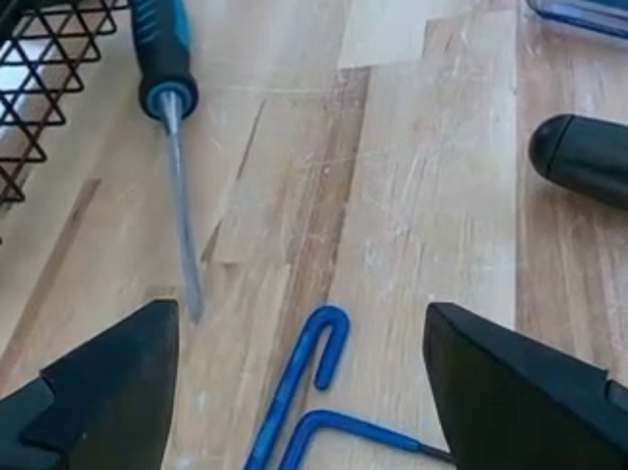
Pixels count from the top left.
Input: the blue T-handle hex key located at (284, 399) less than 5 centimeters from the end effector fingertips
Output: no
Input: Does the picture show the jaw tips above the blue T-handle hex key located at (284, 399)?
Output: yes
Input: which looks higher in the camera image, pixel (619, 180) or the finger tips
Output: pixel (619, 180)
